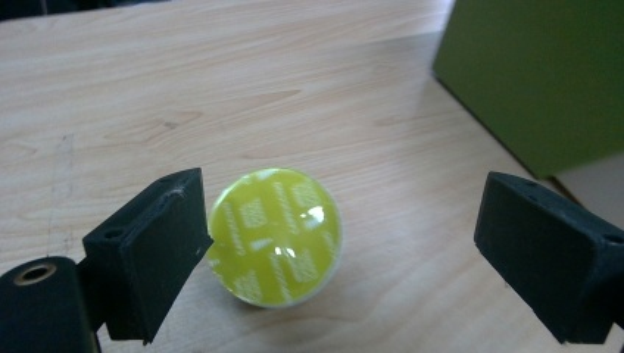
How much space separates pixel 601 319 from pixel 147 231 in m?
0.094

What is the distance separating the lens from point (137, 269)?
65 millimetres

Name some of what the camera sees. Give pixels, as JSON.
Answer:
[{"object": "yellow foil lid", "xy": [275, 236]}]

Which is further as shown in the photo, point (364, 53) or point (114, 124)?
point (364, 53)

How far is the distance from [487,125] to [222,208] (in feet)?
0.602

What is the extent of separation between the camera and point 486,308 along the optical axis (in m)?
0.140

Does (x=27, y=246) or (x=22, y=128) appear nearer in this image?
(x=27, y=246)

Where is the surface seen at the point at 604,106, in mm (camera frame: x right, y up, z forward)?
(135, 33, 147)

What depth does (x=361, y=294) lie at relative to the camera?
0.469 feet

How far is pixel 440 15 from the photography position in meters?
0.326

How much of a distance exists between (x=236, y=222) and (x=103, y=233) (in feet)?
0.178

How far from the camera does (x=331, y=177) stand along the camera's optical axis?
18.6 centimetres

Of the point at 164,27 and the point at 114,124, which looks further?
the point at 164,27

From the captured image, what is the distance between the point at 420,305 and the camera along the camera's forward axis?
0.461ft

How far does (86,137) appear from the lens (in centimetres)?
20.2

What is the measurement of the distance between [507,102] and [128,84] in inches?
10.34

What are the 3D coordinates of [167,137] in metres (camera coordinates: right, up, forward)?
(-0.093, 0.025, 0.204)

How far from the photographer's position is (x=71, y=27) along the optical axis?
293mm
